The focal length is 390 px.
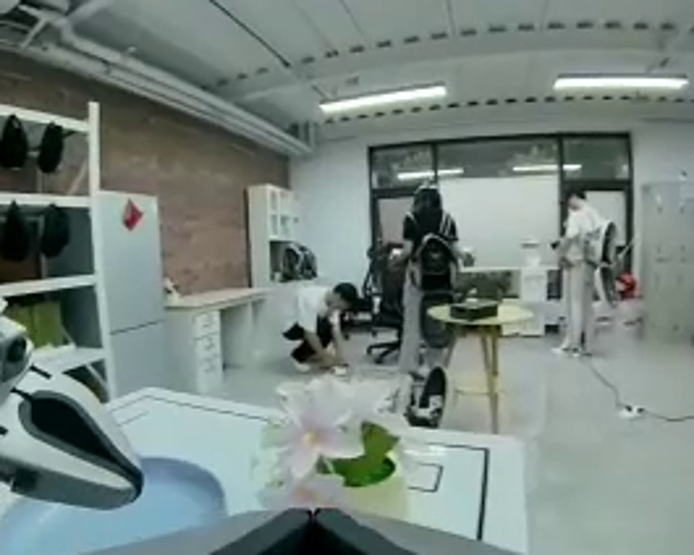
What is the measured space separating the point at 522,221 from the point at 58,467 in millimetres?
5654

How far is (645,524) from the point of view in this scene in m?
1.285

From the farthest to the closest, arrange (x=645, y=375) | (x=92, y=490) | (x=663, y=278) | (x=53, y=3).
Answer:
(x=663, y=278) → (x=645, y=375) → (x=53, y=3) → (x=92, y=490)

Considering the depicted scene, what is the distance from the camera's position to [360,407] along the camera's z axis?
33.1 centimetres

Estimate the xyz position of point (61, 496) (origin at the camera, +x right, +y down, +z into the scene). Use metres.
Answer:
(-0.165, 0.126, 0.176)

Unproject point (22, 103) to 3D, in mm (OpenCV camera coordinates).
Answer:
(-2132, -1227, 2075)

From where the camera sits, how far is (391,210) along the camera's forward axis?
559.9cm

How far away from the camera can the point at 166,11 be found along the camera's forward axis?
98.03 inches

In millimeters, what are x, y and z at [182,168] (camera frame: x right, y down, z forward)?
(-1612, -1101, 3688)

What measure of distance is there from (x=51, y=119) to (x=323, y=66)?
2.608 meters

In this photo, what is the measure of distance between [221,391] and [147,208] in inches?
61.02

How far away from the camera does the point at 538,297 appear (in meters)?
4.711

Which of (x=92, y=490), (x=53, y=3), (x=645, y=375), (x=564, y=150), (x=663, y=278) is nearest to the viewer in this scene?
(x=92, y=490)

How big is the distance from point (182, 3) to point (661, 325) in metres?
5.845

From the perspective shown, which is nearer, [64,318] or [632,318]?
[64,318]

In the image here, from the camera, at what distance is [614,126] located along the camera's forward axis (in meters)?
4.638

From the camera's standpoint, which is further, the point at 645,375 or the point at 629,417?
the point at 645,375

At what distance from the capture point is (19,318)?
173.3cm

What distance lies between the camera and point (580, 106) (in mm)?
4688

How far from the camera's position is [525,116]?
16.157 ft

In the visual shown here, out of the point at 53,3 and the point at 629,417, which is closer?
the point at 53,3

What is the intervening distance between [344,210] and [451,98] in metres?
2.064

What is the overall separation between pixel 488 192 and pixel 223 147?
135.54 inches
